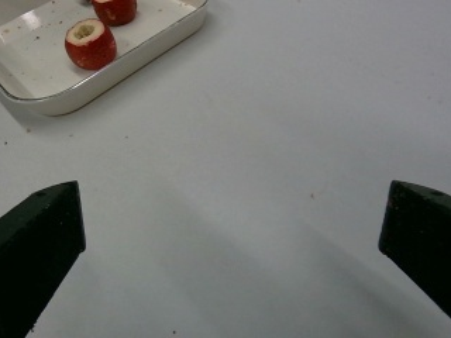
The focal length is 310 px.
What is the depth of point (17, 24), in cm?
24.2
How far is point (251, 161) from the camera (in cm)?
14.6
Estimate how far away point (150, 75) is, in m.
0.192
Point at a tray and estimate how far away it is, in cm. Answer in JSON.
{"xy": [9, 31], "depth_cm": 23.7}
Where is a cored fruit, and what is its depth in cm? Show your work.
Position in the image: (89, 44)
Edges: (69, 55), (111, 34)
Apparent span = √((111 - 69)² + (55 - 34)²) = 47 px
Real span ≈ 2.9 cm
Distance from the camera = focal length · real span / apparent span = 310 · 2.9 / 47 = 19.1 cm
